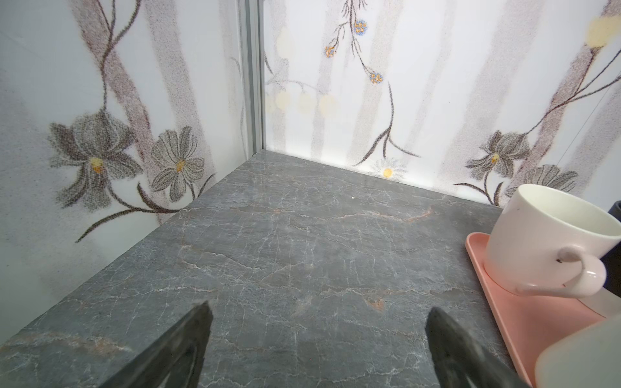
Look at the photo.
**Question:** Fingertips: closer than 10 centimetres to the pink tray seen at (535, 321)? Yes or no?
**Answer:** No.

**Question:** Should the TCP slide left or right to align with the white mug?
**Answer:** Right.

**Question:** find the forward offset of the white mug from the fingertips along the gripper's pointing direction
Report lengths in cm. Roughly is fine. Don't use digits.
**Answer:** Ten centimetres.

